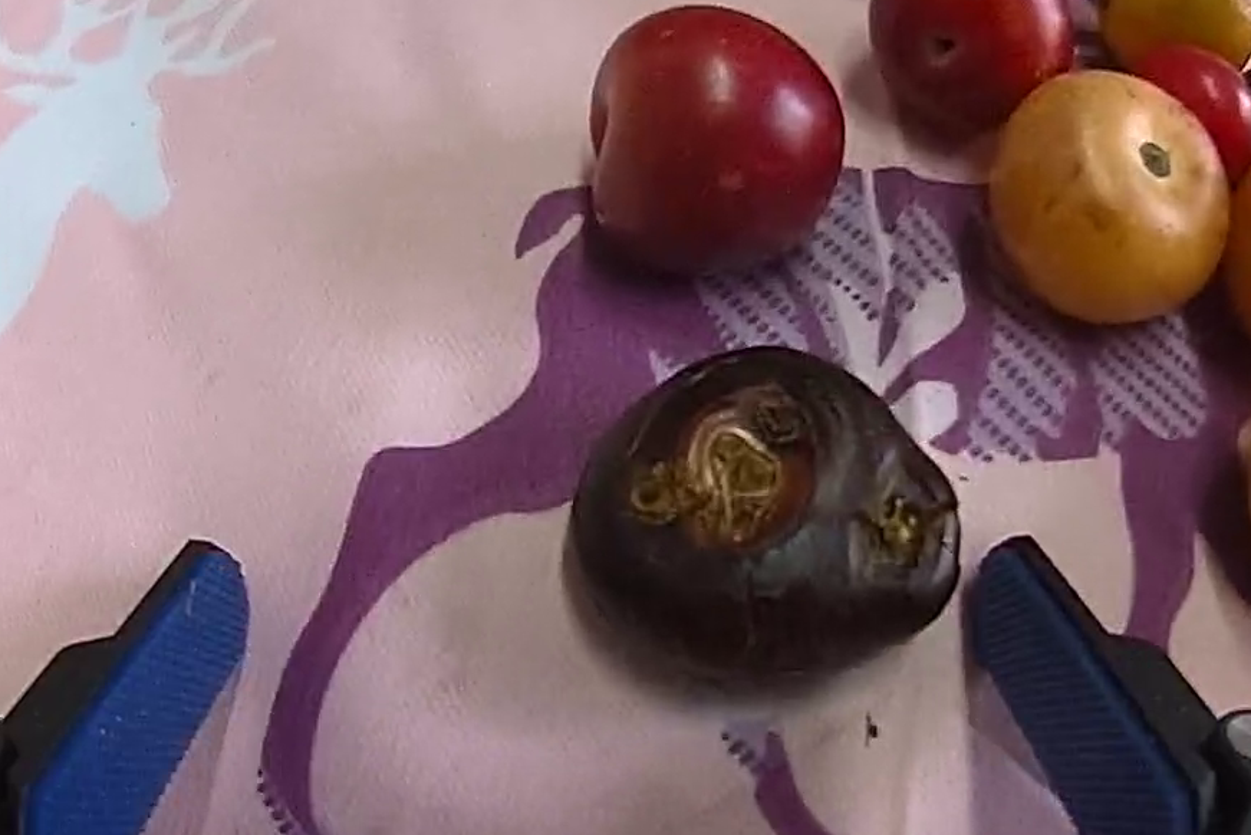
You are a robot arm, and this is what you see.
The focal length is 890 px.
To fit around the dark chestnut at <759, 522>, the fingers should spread 42 mm.
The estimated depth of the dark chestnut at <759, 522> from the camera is 98 mm.
